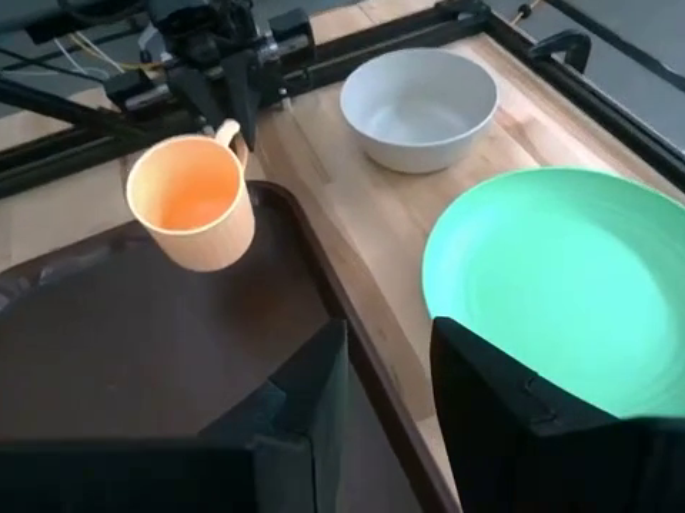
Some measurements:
- Along the viewing direction, how far away is the spot at [291, 376]?
- Relative to the camera, the spot at [291, 376] sits at a depth of 7.4 cm.
- Is the spot at [461, 358] set back farther from the camera than the spot at [560, 327]? Yes or no?
- no
- What's the depth of the spot at [387, 386] in this frame?
- Looking through the camera, the spot at [387, 386] is about 35.9 cm away.
- What's the depth to the spot at [297, 37]?
- Relative to the camera, the spot at [297, 37] sits at a depth of 40.5 cm.
- How far is the spot at [396, 317] from where the picture was taken?
- The distance from the camera to the spot at [396, 317] is 41.7 cm.
